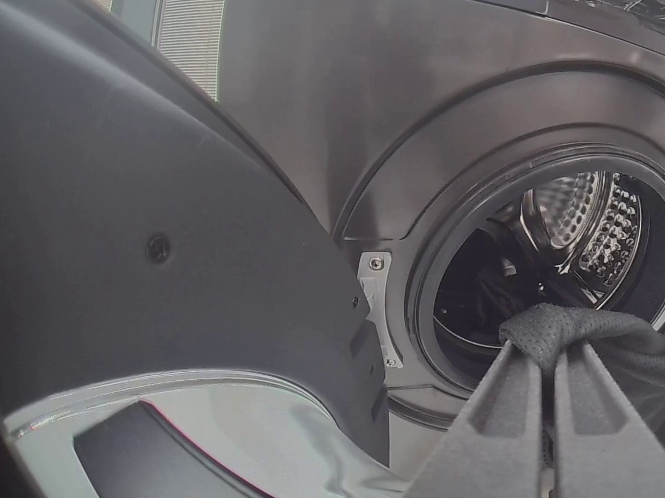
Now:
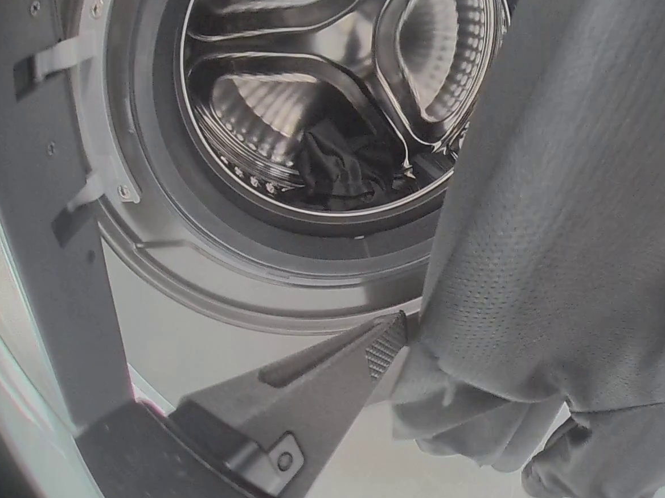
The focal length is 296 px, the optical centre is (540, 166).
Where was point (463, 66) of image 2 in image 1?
[583, 203]
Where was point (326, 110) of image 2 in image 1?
[480, 250]
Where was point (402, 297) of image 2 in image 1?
hidden
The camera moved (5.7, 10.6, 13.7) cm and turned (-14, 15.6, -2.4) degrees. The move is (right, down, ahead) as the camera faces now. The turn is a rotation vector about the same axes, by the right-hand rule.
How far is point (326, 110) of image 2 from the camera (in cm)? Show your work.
Match in image 1: (480, 250)
Lens distortion: too large to triangulate
Depth by eye: about 38.3 cm
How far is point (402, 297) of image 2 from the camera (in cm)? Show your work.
Match in image 1: hidden, so can't triangulate
Depth by eye: about 27.5 cm
